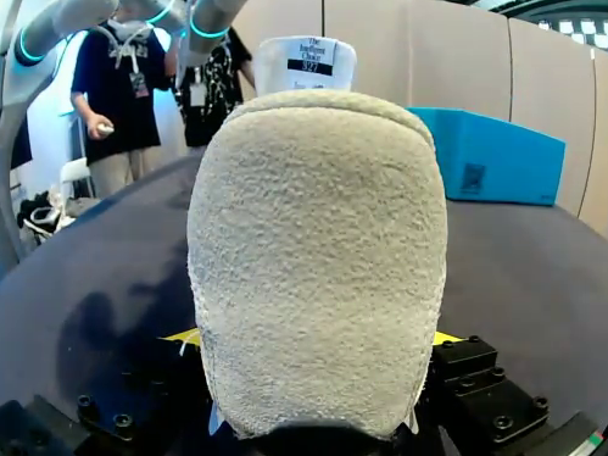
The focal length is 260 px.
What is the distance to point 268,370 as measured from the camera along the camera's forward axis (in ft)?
0.18

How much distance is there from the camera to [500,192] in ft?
1.11

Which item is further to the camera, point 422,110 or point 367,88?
point 367,88

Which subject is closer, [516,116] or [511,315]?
[511,315]

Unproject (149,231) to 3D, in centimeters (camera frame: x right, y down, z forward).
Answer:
(-19.1, 0.3, 27.5)

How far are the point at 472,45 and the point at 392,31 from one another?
0.61 meters

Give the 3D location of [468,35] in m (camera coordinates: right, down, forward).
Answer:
(1.165, -1.402, 1.168)

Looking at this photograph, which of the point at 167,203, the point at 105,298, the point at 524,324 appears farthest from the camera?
the point at 167,203

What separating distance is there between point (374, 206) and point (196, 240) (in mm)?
44

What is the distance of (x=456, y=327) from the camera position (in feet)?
0.45

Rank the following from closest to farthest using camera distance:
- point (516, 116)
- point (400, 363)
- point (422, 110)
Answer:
1. point (400, 363)
2. point (422, 110)
3. point (516, 116)

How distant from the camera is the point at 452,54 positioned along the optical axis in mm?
1288

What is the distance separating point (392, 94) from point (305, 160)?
182.7cm

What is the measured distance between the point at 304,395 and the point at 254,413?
0.02m

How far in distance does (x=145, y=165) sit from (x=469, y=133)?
118.5 cm

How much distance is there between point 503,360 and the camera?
105mm

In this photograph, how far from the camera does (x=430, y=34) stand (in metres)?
1.27

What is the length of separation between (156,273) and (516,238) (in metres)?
0.40

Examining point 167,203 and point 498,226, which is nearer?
point 498,226

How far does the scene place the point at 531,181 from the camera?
32.7cm

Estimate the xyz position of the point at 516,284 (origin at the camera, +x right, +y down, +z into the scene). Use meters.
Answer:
(0.185, 0.049, 0.164)

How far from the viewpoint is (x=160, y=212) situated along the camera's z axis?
327 millimetres

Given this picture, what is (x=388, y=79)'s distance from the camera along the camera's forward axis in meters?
1.47
